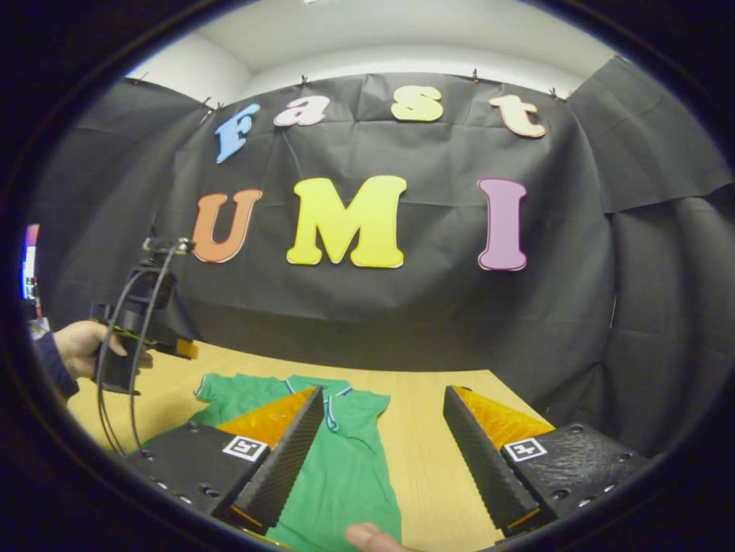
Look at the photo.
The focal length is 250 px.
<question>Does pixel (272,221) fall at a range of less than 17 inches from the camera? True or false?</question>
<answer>False.</answer>
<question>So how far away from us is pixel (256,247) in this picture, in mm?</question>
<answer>752</answer>
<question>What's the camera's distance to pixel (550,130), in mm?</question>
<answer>582</answer>
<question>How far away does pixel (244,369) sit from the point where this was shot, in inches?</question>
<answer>24.4</answer>
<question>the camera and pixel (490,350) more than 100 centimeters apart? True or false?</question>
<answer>False.</answer>
